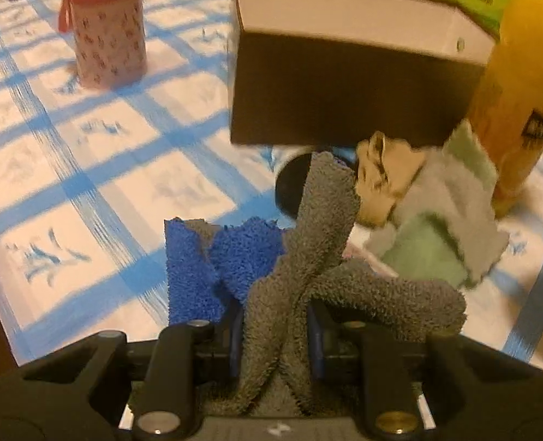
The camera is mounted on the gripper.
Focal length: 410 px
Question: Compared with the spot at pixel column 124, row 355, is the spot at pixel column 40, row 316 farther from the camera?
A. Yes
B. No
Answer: A.

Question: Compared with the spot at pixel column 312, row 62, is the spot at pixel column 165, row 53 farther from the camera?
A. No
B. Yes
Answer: B.

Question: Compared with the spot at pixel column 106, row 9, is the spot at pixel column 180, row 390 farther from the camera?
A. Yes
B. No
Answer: B.

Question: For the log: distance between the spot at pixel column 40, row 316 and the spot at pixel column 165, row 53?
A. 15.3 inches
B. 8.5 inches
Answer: A.

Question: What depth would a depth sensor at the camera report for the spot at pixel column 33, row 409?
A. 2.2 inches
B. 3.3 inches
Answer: A.

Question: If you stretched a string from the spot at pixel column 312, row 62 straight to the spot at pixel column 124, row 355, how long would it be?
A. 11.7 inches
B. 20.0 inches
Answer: A.

